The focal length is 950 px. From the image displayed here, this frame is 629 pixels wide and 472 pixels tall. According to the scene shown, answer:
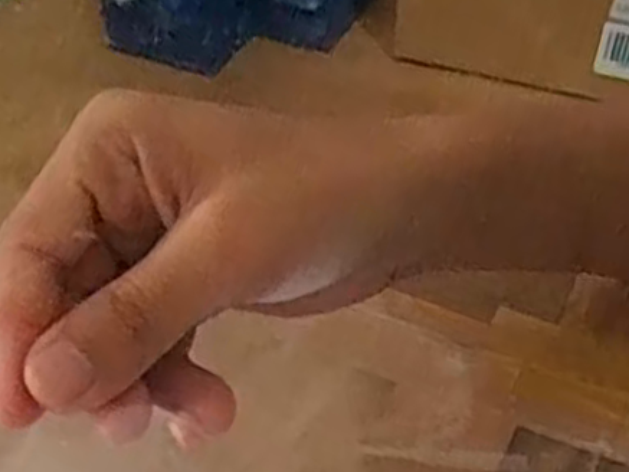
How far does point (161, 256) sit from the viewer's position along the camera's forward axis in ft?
0.78

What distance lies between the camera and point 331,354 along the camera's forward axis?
377mm

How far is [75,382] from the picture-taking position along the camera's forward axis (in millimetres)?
233

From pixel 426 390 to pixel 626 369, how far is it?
0.08 metres

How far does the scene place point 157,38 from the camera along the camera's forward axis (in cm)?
53.4

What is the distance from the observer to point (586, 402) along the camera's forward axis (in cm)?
35.7

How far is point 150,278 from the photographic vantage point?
9.30 inches

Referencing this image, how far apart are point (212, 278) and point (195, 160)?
3.3 centimetres

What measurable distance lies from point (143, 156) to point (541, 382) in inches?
7.47

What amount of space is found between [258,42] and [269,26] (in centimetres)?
1.4

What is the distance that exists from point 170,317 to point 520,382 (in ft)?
0.57

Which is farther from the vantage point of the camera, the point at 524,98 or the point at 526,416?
the point at 524,98

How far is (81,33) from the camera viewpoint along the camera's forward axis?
556 millimetres

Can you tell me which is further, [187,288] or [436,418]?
[436,418]

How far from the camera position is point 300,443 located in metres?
0.35

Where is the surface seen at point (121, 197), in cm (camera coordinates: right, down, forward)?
(-4.9, -1.0, 25.2)

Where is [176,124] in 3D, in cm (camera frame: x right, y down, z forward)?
(-3.5, -2.9, 25.2)

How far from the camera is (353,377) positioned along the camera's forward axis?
14.45 inches

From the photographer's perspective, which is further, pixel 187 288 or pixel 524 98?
pixel 524 98

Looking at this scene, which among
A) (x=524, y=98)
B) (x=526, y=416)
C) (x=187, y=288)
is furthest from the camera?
(x=524, y=98)

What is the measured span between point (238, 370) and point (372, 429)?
0.06 metres

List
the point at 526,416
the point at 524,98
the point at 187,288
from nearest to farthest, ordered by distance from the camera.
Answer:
the point at 187,288 → the point at 526,416 → the point at 524,98

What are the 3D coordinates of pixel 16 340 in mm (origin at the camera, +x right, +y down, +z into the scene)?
(-71, 25, 238)
